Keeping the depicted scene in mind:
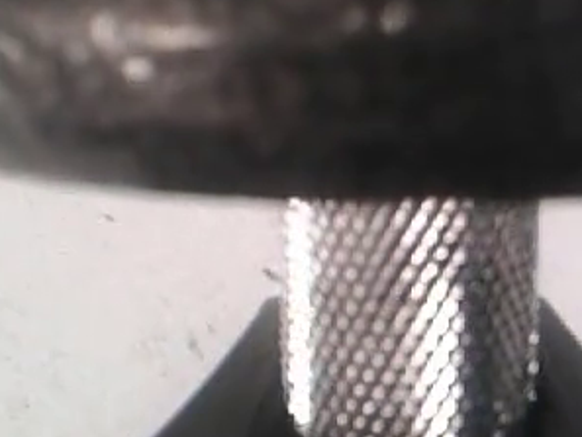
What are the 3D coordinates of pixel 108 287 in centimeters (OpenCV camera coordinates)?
(-3.6, 1.3, 19.9)

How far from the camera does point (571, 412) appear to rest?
0.272ft

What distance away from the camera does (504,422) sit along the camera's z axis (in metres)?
0.083

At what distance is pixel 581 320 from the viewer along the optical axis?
8.78 inches

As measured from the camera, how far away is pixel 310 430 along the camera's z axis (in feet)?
0.284

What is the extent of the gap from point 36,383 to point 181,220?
0.041 m

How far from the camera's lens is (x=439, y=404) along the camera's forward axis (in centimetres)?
8.1

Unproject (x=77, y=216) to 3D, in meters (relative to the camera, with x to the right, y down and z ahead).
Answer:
(-0.042, -0.001, 0.201)

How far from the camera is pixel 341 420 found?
0.084m

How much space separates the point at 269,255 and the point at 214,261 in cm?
1.2

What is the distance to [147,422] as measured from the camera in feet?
0.637

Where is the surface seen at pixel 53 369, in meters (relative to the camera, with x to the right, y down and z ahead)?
(-0.044, 0.028, 0.193)

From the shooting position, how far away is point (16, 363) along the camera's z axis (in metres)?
0.191

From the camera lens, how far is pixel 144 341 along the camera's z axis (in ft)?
0.649
